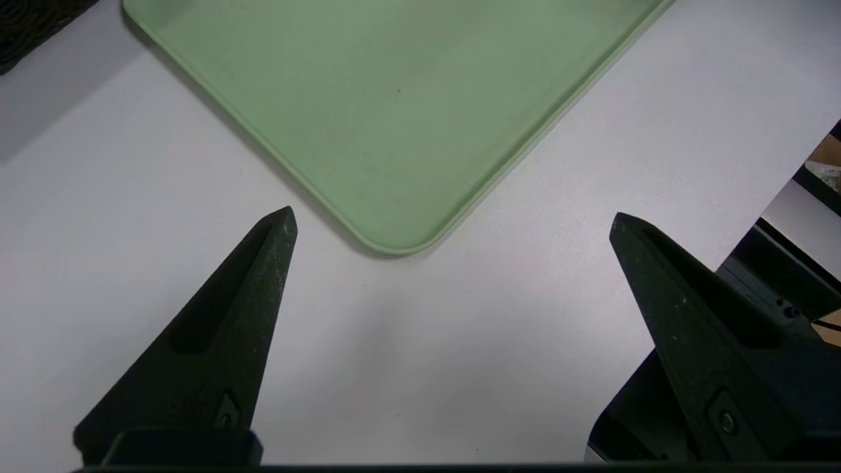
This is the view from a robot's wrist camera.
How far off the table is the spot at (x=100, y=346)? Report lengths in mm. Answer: 0 millimeters
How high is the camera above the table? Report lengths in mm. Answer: 259 millimeters
